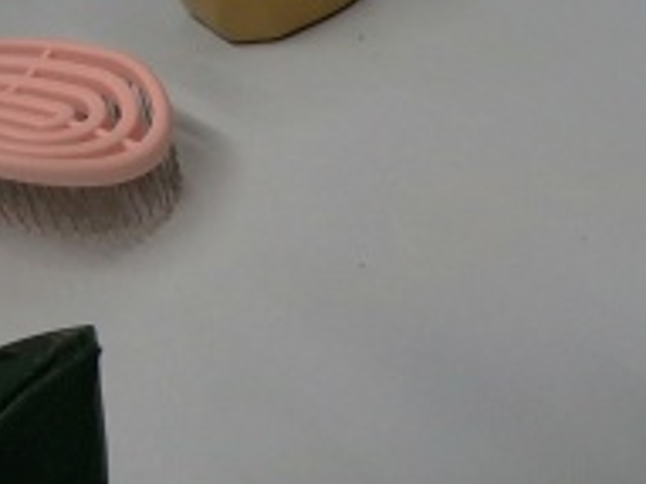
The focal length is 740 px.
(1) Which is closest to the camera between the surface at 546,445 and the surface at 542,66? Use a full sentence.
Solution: Between the surface at 546,445 and the surface at 542,66, the one closer to the camera is the surface at 546,445.
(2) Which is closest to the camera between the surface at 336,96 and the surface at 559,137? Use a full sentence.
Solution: Between the surface at 336,96 and the surface at 559,137, the one closer to the camera is the surface at 559,137.
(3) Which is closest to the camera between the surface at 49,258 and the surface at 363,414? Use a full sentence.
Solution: Between the surface at 49,258 and the surface at 363,414, the one closer to the camera is the surface at 363,414.
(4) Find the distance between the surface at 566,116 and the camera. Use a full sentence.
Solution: The surface at 566,116 sits 9.7 inches from the camera.
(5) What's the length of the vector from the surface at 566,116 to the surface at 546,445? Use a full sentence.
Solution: Measured point to point, the surface at 566,116 and the surface at 546,445 are 4.9 inches apart.
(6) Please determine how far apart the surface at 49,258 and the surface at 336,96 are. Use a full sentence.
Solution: A string stretched from the surface at 49,258 to the surface at 336,96 would measure 4.5 inches.
